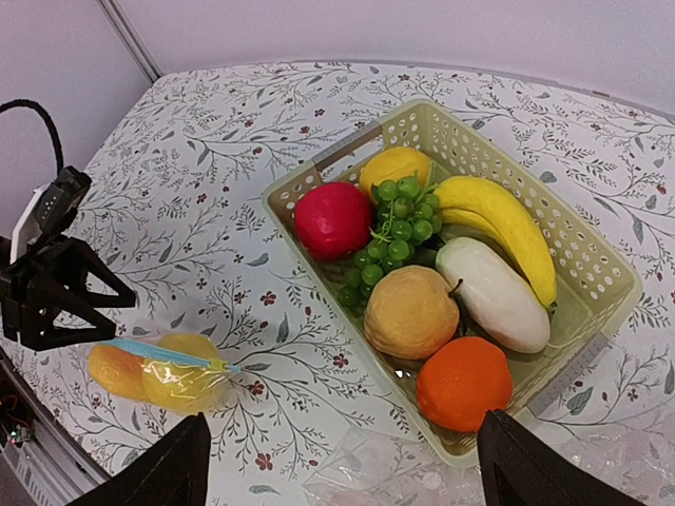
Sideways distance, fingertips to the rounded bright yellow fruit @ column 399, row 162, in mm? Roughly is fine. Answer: Right by 60mm.
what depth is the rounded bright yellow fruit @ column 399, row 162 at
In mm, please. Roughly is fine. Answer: 348mm.
